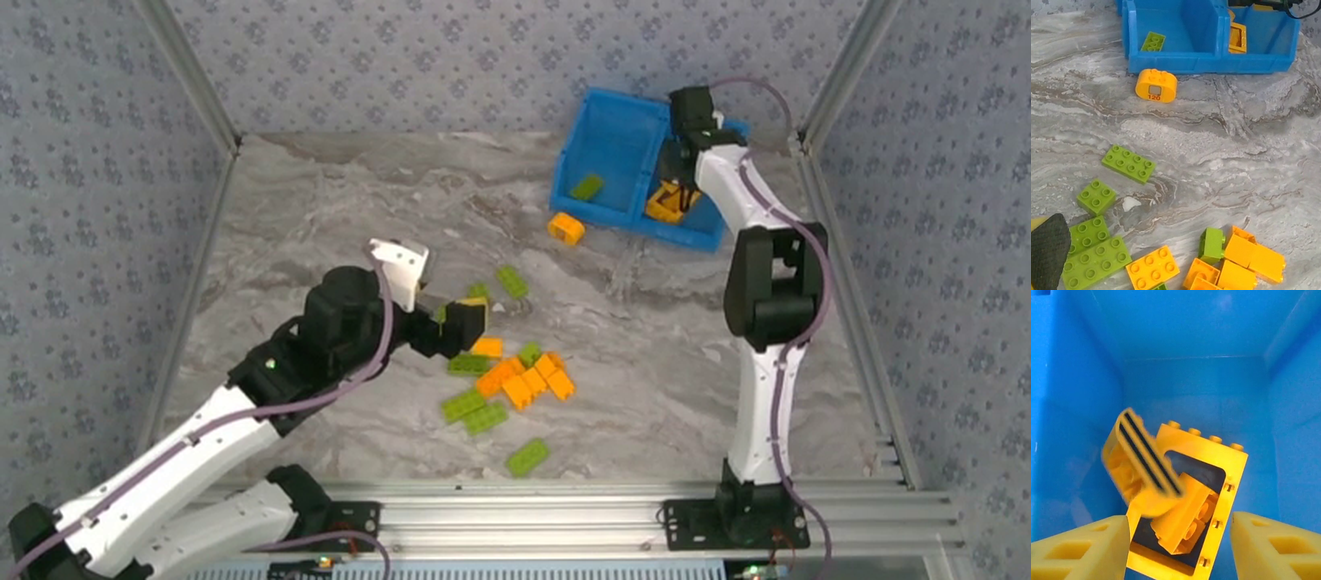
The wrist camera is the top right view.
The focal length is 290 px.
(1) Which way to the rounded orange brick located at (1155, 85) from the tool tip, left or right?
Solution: left
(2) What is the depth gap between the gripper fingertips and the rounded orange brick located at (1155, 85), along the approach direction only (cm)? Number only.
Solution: 35.3
